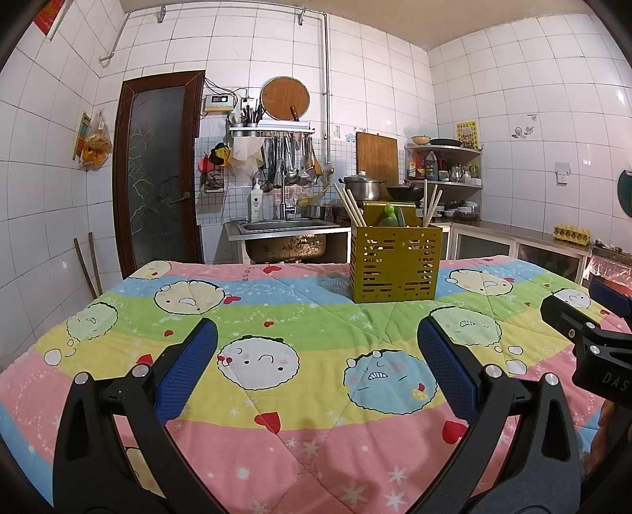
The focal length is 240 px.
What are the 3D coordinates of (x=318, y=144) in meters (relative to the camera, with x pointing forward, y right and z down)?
(1.700, 0.021, -0.796)

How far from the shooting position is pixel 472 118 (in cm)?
173.8

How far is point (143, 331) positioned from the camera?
0.878 ft

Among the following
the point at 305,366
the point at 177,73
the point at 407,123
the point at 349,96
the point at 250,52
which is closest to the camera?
the point at 305,366

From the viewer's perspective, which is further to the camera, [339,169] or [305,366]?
[339,169]

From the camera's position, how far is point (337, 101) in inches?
66.57

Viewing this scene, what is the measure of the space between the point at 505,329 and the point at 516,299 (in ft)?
0.378

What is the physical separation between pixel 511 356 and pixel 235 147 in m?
1.548

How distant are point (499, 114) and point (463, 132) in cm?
47.3

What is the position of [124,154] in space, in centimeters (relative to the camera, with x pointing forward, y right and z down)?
(119.3, -131.7, -66.7)

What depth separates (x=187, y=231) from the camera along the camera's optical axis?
1501mm

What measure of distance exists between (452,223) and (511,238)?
512 mm

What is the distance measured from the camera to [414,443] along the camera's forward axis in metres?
0.136

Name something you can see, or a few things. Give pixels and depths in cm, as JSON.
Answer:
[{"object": "dark door", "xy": [156, 174], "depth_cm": 133.7}, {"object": "olive-yellow slotted utensil holder", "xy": [396, 265], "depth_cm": 38.9}, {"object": "steel sink", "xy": [284, 231], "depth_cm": 114.5}, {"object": "cartoon-print quilt", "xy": [277, 316], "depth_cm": 35.1}]

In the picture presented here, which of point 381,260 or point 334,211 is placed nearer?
point 381,260

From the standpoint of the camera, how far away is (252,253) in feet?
4.107

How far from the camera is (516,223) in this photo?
5.090 ft

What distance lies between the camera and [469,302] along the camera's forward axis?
360 mm
